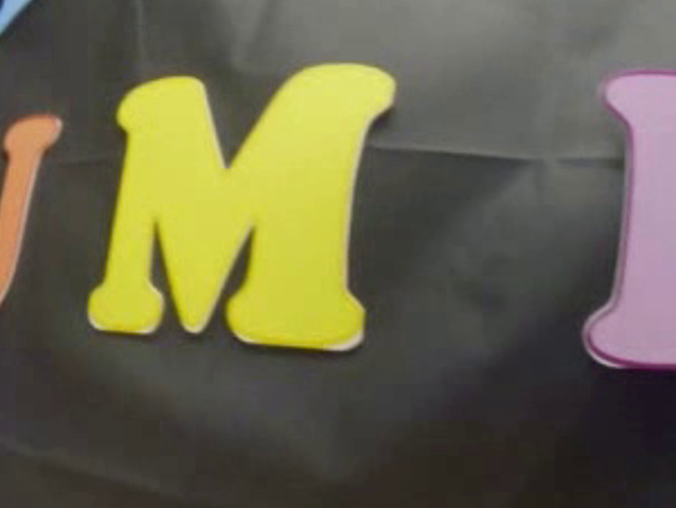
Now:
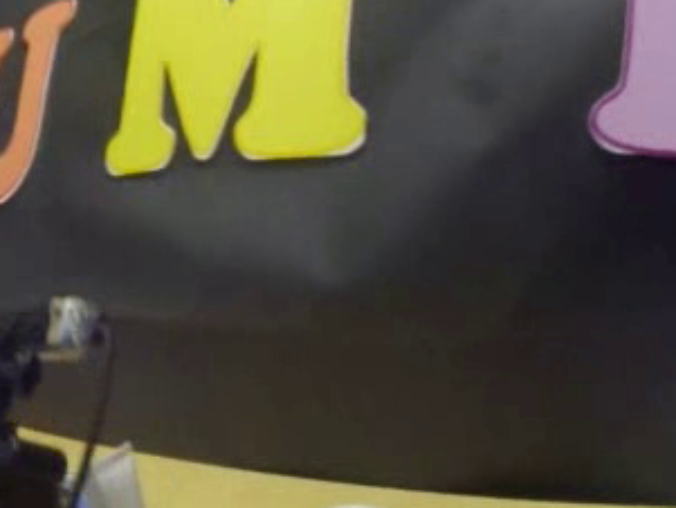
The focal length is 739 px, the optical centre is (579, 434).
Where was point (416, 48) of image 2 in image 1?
[417, 247]
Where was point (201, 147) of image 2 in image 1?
[191, 319]
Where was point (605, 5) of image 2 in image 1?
[601, 219]
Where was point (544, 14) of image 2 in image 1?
[543, 223]
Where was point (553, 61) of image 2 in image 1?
[551, 272]
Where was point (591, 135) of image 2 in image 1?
[586, 350]
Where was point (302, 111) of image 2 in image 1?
[298, 300]
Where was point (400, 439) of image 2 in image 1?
out of view
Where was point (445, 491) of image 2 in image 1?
out of view
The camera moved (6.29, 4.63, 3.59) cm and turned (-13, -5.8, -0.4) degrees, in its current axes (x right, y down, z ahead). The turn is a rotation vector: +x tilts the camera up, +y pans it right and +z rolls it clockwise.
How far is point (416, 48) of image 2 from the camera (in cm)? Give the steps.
In image 1: (417, 247)
Lens distortion: too large to triangulate
Depth ≈ 56.6 cm
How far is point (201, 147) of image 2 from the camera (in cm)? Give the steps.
In image 1: (191, 319)
Lens distortion: too large to triangulate
Depth ≈ 61.7 cm
